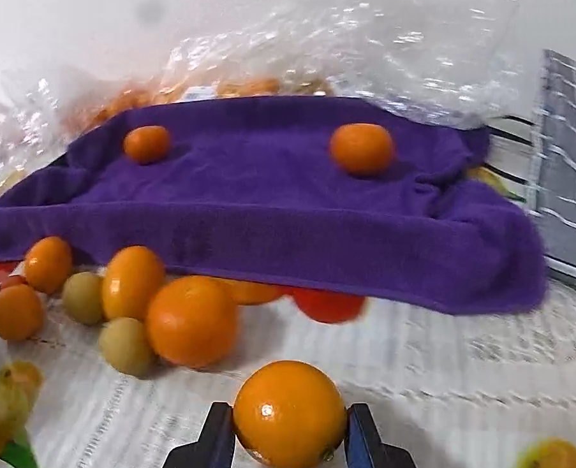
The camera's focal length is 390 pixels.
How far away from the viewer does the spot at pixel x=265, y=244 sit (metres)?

0.191 metres

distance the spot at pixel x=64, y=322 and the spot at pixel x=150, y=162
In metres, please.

0.186 metres

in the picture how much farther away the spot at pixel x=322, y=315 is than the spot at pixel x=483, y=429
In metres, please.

0.058 metres

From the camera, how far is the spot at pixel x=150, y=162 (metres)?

0.337 metres

